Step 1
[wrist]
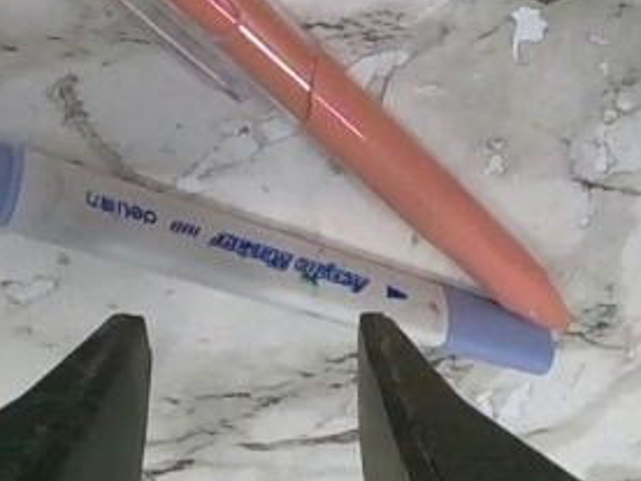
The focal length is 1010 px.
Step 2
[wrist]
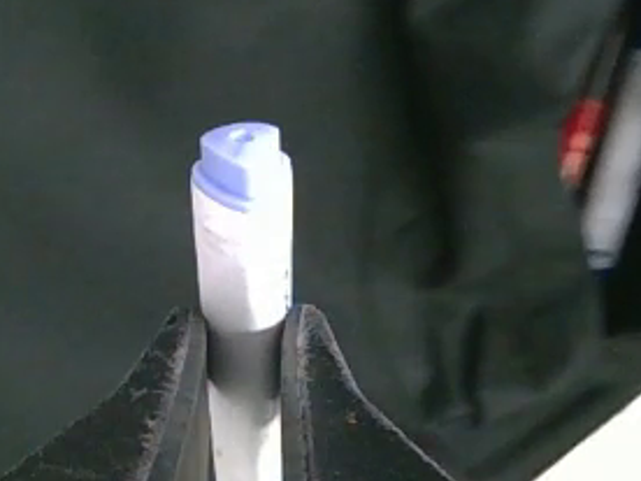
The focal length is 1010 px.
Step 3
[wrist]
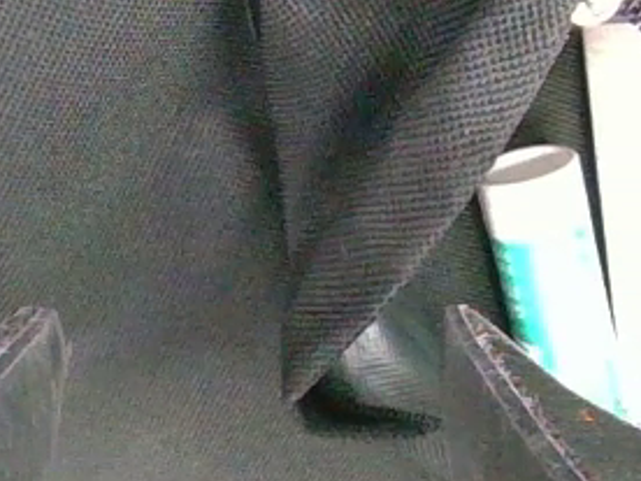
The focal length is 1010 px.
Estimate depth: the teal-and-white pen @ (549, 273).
18.9 centimeters
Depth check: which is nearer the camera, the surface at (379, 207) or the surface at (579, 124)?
the surface at (379, 207)
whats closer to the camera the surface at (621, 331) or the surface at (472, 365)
the surface at (472, 365)
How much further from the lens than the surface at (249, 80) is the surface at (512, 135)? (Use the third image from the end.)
2.7 centimeters
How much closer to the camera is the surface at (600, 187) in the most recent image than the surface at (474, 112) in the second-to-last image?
6.5 centimeters
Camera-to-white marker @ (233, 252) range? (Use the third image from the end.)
16.7 centimeters
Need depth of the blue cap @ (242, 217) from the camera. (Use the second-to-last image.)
12.2 centimeters
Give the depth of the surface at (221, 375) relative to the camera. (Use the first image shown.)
19.7 centimeters
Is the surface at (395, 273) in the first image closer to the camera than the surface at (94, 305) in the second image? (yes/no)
yes
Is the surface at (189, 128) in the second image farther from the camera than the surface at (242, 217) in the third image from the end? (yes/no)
yes
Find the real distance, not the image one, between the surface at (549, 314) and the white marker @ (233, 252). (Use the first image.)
7.3 centimeters
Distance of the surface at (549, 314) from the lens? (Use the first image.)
20.5 centimeters
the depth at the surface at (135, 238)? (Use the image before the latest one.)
24.0 centimeters
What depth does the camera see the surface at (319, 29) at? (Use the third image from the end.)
15.8 centimeters
